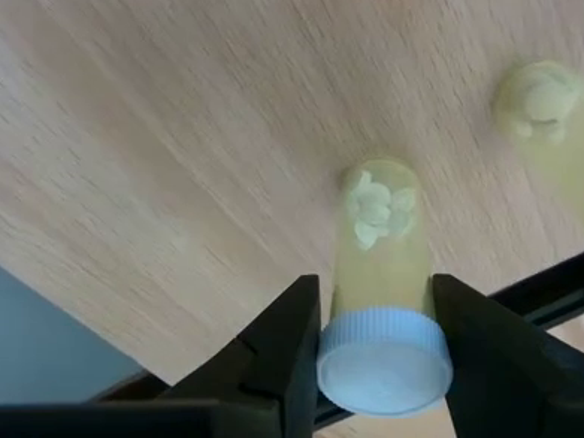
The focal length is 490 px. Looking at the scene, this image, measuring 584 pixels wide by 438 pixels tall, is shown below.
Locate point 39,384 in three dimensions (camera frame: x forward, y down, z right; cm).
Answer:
(24.7, 8.0, -12.1)

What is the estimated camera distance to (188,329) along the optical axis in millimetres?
168

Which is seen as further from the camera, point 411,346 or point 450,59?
point 450,59

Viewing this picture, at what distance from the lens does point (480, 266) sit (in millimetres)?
159

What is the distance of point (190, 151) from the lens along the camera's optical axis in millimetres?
127

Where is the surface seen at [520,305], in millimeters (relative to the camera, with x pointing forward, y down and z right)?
(220, 41, 109)

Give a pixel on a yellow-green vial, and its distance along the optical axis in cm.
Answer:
[374,257], 10.4 cm

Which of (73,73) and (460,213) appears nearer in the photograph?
(73,73)

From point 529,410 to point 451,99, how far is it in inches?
3.33

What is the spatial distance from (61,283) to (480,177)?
0.128m

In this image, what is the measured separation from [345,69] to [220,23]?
0.100 feet

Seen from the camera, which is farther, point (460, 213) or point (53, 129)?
point (460, 213)

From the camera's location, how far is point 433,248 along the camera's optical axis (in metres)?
0.153

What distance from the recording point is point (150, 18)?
108 millimetres

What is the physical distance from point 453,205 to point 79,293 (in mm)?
117

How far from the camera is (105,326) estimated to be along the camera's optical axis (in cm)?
16.4

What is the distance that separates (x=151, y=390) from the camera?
0.247 m

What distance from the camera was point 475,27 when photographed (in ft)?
0.365
